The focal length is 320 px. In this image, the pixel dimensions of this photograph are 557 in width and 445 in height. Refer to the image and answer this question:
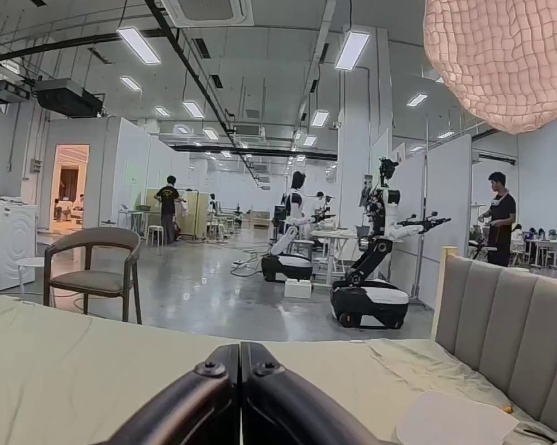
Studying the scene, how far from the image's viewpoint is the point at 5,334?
0.762 meters

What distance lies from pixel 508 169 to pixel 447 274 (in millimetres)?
10875

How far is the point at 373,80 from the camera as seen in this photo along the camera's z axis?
6.295 metres

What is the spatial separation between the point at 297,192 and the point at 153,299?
2451mm

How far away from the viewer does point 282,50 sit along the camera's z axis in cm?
711.3

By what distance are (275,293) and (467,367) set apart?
119.55 inches

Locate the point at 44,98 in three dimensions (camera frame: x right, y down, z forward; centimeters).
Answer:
(-534.7, -285.8, 558.8)

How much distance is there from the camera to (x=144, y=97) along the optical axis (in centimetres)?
810.5

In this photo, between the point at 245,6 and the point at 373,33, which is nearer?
the point at 245,6

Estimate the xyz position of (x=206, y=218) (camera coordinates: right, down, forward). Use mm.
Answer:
(-1772, -99, 7718)

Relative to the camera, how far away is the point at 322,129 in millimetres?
8383

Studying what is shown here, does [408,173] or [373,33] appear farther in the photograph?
[373,33]

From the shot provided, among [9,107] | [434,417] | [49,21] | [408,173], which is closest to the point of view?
[434,417]

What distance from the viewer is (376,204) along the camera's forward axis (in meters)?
2.810

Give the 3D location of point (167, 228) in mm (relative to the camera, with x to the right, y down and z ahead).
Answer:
(-2612, 151, 7196)

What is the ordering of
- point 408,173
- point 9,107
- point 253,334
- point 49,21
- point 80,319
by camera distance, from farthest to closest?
point 9,107
point 49,21
point 408,173
point 253,334
point 80,319

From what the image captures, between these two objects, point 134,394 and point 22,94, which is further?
point 22,94

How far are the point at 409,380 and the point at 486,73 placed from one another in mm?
1230

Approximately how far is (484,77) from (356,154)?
17.649 feet

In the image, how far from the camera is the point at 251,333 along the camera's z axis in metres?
2.483

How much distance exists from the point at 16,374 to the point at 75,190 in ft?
26.331

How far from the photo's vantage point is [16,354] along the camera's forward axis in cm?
67.0

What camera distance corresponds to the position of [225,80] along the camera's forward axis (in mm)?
8622
